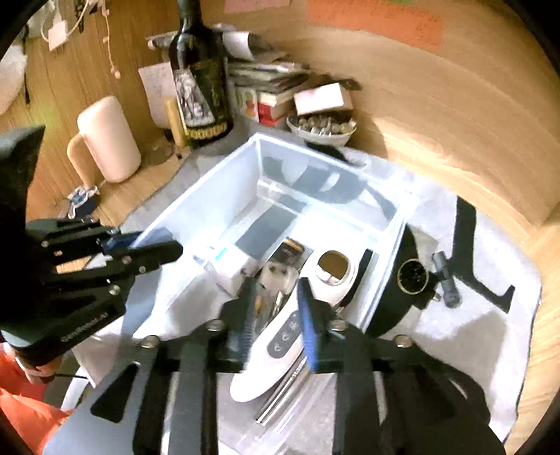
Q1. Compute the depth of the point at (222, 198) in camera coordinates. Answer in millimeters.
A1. 206 millimetres

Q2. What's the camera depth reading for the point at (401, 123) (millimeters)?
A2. 269 millimetres

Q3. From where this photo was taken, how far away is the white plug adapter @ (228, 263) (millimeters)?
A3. 163 millimetres

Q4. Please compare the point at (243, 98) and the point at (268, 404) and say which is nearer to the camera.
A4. The point at (268, 404)

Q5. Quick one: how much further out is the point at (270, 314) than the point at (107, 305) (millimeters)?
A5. 82 millimetres

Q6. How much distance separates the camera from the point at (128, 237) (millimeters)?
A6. 134 millimetres

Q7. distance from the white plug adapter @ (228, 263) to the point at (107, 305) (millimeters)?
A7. 96 millimetres

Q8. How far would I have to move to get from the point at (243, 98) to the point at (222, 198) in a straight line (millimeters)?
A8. 193 millimetres

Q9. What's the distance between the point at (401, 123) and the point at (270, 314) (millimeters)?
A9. 333 millimetres

